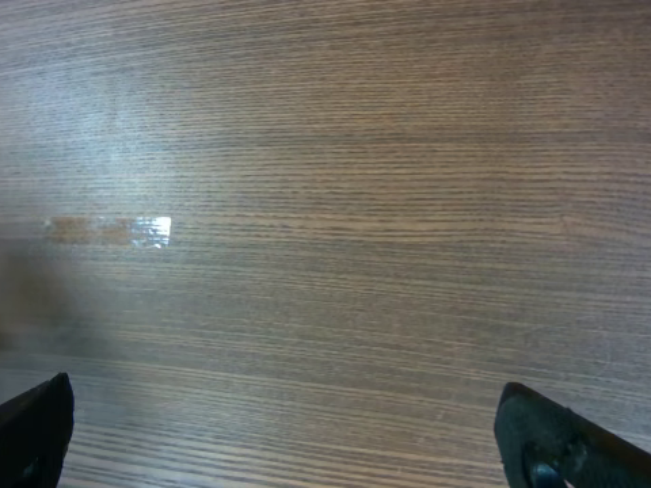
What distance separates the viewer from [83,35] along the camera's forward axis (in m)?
0.26

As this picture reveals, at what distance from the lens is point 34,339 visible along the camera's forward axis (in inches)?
10.97

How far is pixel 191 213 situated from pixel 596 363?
0.23 metres

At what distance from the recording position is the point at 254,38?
0.791ft

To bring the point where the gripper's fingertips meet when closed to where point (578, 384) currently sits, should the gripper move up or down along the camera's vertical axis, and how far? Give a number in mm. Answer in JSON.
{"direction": "down", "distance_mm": 36}

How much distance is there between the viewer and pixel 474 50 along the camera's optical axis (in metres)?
0.23

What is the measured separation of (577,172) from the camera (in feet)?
0.74

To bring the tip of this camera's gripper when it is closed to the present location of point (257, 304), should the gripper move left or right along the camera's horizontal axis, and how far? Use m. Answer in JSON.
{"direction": "left", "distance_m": 0.031}

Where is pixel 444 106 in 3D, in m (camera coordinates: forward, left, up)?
(0.230, -0.060, 0.070)

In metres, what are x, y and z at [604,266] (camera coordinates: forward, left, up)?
(0.226, -0.135, -0.011)

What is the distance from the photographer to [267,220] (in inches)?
9.77

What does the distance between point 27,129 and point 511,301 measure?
30.7 cm

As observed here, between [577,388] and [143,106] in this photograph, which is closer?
[577,388]

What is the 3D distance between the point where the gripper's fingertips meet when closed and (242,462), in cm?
20.0

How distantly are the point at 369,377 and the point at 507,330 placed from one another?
0.08m

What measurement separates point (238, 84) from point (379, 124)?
82 millimetres

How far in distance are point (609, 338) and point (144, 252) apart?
0.839ft

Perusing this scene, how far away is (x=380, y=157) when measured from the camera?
0.777 feet

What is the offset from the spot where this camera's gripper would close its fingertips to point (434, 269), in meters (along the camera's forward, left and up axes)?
(0.143, -0.066, 0.021)

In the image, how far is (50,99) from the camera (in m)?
0.26

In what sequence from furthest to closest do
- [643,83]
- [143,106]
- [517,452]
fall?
1. [143,106]
2. [643,83]
3. [517,452]

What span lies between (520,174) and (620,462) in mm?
183

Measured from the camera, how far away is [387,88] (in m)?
0.23

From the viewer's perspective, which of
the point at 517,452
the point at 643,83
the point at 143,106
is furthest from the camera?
the point at 143,106

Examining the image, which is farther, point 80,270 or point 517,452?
point 80,270

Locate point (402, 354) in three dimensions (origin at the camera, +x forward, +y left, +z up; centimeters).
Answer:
(24.4, -4.1, -6.0)
